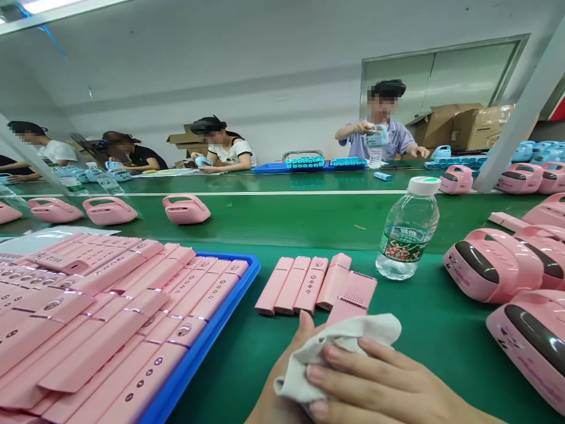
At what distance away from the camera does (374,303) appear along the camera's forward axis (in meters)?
0.28

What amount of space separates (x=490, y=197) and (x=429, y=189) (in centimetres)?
71.2

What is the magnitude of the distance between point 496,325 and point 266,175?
4.125ft

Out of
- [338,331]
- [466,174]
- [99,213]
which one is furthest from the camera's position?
[99,213]

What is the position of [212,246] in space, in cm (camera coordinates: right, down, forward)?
(-16.8, 11.5, 48.7)

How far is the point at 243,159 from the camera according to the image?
1443 millimetres

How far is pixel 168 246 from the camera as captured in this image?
38.7cm

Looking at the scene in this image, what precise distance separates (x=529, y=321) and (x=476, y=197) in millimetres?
683

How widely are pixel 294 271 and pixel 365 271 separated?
0.445ft

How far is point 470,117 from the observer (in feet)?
5.69

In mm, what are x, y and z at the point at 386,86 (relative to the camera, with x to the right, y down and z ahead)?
(537, -853, 887)

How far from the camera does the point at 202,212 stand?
605 millimetres

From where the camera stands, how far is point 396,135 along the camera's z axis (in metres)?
1.19

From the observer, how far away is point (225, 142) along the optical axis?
145.0 centimetres

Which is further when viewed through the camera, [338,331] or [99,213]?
[99,213]

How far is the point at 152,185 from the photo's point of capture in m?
1.64

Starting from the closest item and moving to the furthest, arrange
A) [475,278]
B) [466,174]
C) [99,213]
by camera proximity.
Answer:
[475,278] → [466,174] → [99,213]

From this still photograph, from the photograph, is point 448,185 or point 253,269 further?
point 448,185

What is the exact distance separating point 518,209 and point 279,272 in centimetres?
90.3

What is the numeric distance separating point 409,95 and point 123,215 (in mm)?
3599

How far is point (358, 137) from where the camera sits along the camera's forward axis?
1204mm

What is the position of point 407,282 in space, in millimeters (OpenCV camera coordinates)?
(214, 160, 288)
